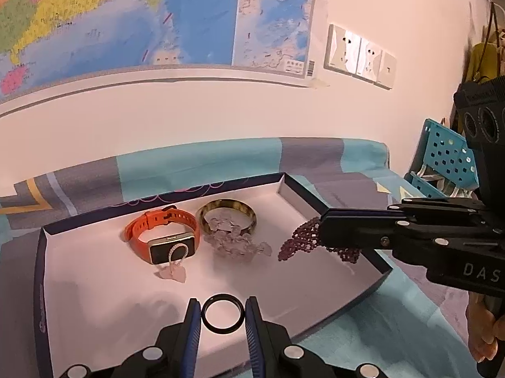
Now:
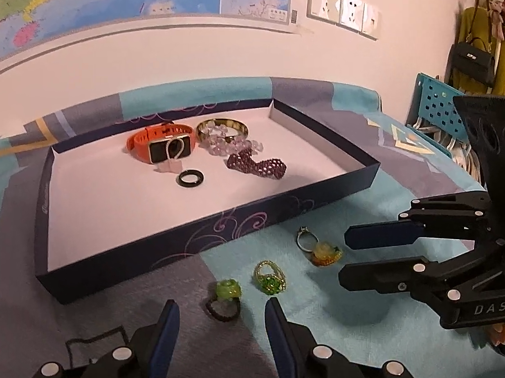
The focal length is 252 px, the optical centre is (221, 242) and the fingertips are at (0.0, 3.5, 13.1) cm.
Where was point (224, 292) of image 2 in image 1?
out of view
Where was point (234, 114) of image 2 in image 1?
[241, 194]
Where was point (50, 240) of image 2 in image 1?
[53, 358]
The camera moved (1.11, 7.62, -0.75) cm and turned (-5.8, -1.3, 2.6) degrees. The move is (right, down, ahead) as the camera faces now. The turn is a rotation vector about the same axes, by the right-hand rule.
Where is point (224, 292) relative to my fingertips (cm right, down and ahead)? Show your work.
Same point in image 1: out of view, so can't triangulate
Estimated depth ≈ 14.0 cm
Right of the camera = (x − centre x) × depth / focal length = (224 − 221) × 14.0 / 252 = 0.2 cm
Down from the camera = (y − centre y) × depth / focal length = (292 − 242) × 14.0 / 252 = 2.8 cm
Offset = (right, down, depth) − fingertips = (0.2, 2.8, 14.0) − (0.0, 3.5, 13.1) = (0.2, -0.7, 0.9) cm
Would the fingertips close on that exact spot? maybe
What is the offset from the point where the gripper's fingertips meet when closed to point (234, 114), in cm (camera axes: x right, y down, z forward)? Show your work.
Same point in image 1: (241, 194)
Lens distortion: too large to triangulate
Estimated depth ≈ 30.0 cm
Right of the camera ≈ 1.7 cm
Down from the camera ≈ -16.7 cm
Offset = (right, down, depth) − fingertips = (1.7, -16.7, 30.0) − (0.0, 3.5, 13.1) = (1.7, -20.2, 16.9) cm
Would the fingertips close on that exact spot? no
